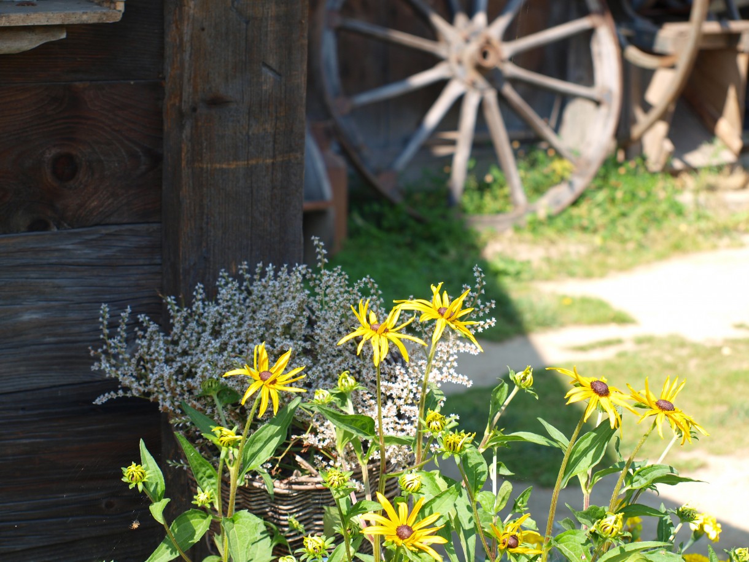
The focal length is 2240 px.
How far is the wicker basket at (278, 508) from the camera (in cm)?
282.4
